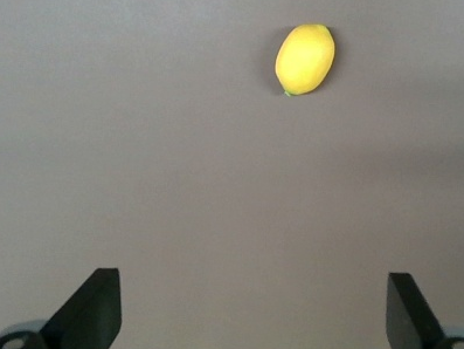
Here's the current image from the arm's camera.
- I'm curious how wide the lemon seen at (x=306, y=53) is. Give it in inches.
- My estimate is 2.4 in.
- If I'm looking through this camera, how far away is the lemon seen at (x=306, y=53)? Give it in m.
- 0.517 m or so.
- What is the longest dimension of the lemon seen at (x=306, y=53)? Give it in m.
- It measures roughly 0.090 m.
